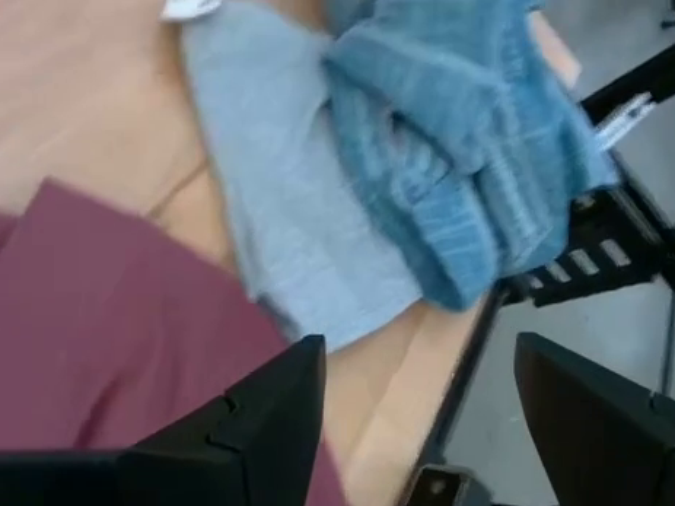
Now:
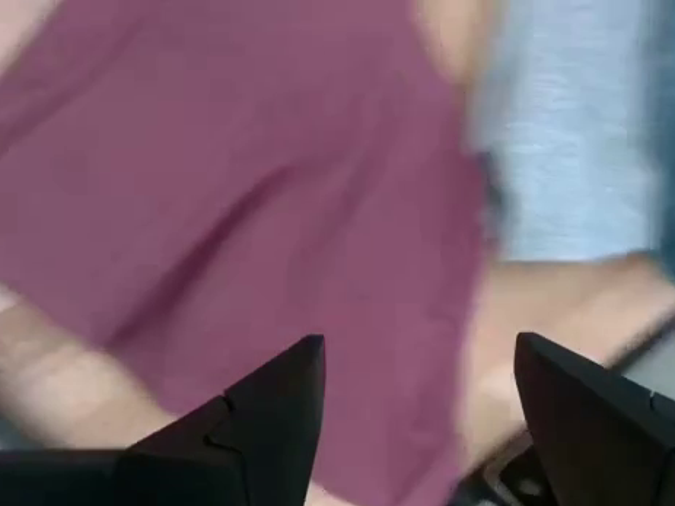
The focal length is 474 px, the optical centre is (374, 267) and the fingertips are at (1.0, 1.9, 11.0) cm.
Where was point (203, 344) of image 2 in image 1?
out of view
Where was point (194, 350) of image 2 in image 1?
out of view
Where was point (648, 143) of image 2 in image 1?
[380, 232]
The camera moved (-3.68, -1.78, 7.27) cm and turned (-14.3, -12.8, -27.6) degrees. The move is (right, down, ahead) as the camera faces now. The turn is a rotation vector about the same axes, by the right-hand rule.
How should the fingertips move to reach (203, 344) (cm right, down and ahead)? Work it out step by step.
Same point in image 1: out of view, so can't triangulate
Depth by eye ~ 17.1 cm
Right of the camera = (x - centre x) * depth / focal length = (203 - 374) * 17.1 / 474 = -6.2 cm
Down from the camera = (y - centre y) * depth / focal length = (344 - 267) * 17.1 / 474 = 2.8 cm
Offset = (right, down, depth) - fingertips = (-6.2, 2.8, 17.1) - (1.0, 1.9, 11.0) = (-7.2, 0.9, 6.1) cm
Is that point where the fingertips would close? no
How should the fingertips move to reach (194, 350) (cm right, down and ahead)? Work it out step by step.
Same point in image 1: out of view, so can't triangulate
Depth by eye ~ 17.0 cm
Right of the camera = (x - centre x) * depth / focal length = (194 - 374) * 17.0 / 474 = -6.5 cm
Down from the camera = (y - centre y) * depth / focal length = (350 - 267) * 17.0 / 474 = 3.0 cm
Offset = (right, down, depth) - fingertips = (-6.5, 3.0, 17.0) - (1.0, 1.9, 11.0) = (-7.5, 1.1, 6.0) cm
Is that point where the fingertips would close? no
